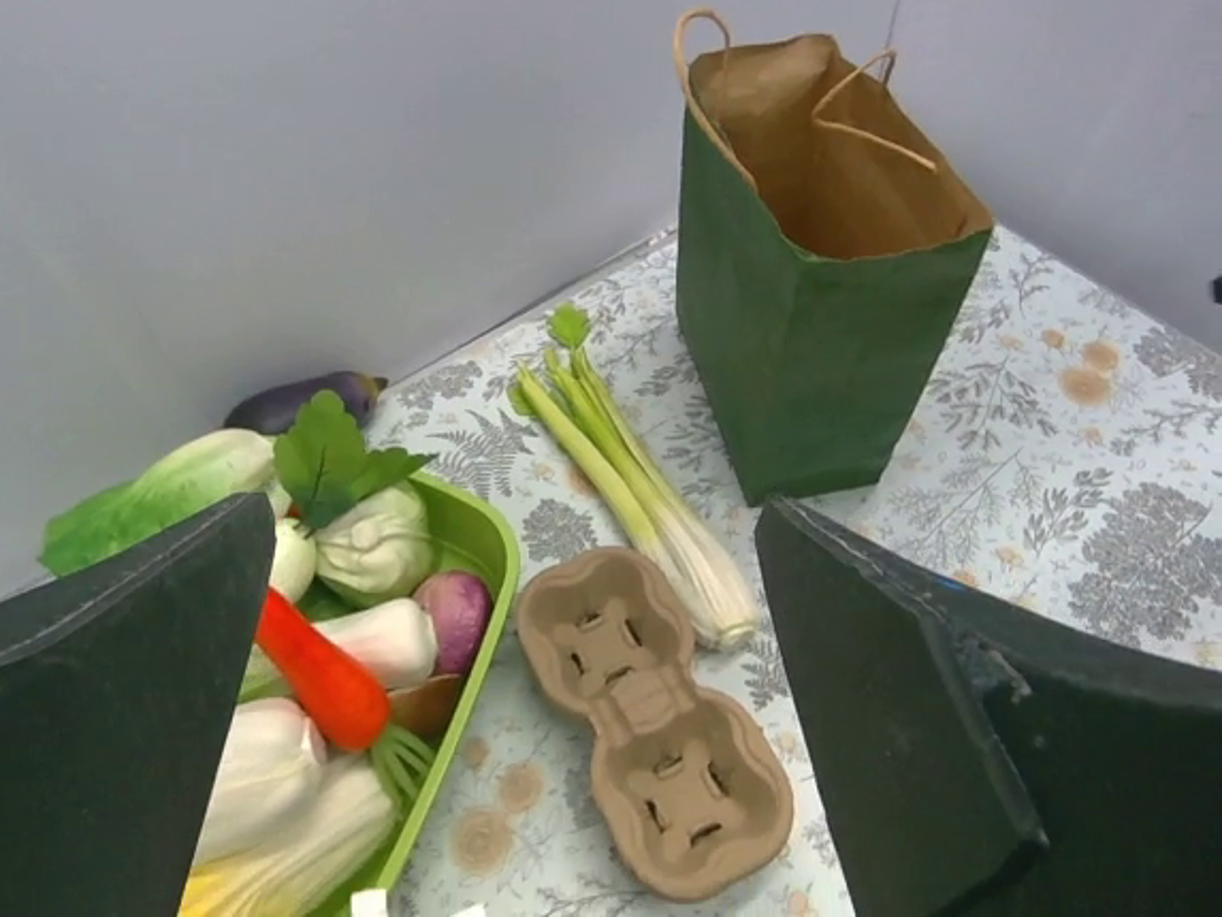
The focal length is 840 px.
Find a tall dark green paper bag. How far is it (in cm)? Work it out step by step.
Pixel: (830, 235)
Edge pixels: (833, 40), (836, 490)
Size in the image = sqrt((836 - 833)^2 + (490 - 40)^2) = 450 px
Real size: about 33.1 cm
Distance from the camera = focal length * real size / size in the image = 840 * 33.1 / 450 = 61.8 cm
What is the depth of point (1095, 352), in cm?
72.7
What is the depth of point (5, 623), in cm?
8.6
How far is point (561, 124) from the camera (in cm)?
71.4
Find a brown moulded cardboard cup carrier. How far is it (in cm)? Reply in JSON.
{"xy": [689, 779], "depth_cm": 52.4}
